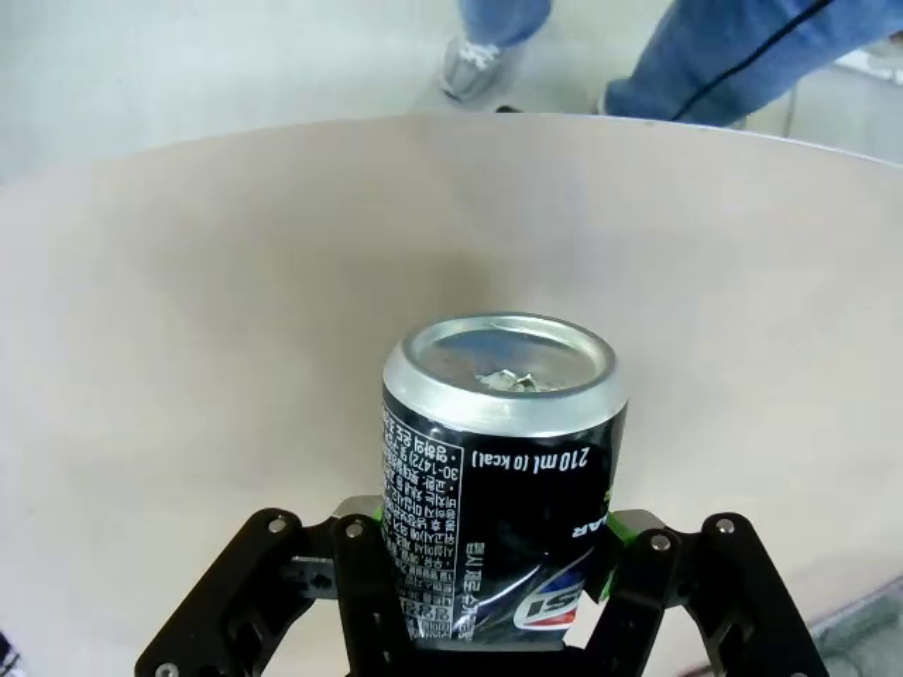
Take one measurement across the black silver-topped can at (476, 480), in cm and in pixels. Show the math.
Physical span ~ 4.6 cm
Endpoints: (385, 480), (611, 480)
Apparent span = 611 - 385 = 226 px
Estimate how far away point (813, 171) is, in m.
0.14
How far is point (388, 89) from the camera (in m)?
0.85
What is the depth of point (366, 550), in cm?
10.1
